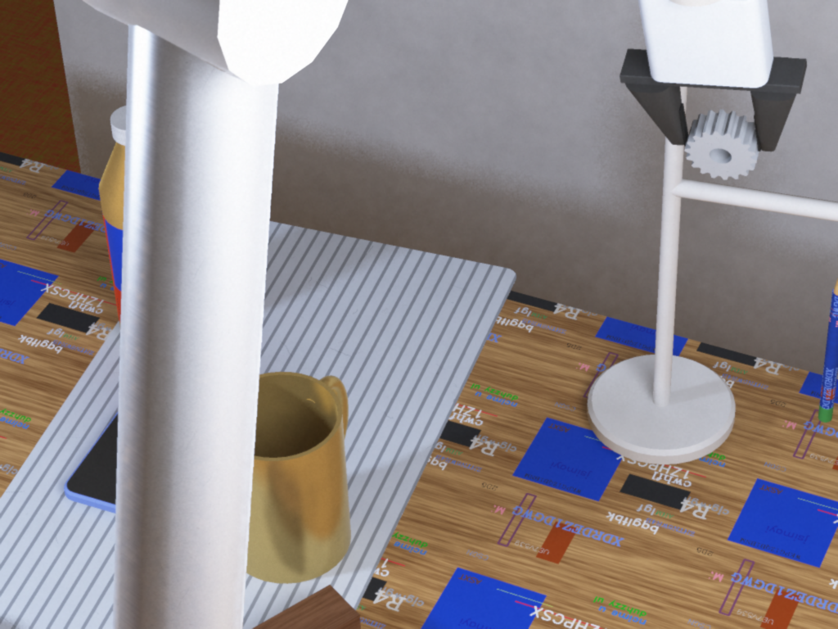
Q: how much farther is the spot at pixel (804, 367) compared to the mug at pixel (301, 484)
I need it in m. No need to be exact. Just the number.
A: 0.6
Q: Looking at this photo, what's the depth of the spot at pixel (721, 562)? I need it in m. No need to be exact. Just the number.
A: 1.5
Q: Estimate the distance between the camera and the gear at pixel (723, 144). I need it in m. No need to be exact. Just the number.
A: 1.2
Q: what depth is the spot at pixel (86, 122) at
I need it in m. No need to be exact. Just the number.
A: 2.3
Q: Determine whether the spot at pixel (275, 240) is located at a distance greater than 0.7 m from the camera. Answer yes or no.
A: Yes
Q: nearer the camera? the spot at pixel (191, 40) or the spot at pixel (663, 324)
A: spot at pixel (191, 40)
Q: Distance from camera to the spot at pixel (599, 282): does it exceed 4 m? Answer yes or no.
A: No
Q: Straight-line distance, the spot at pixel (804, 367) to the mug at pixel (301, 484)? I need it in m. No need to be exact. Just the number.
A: 0.8
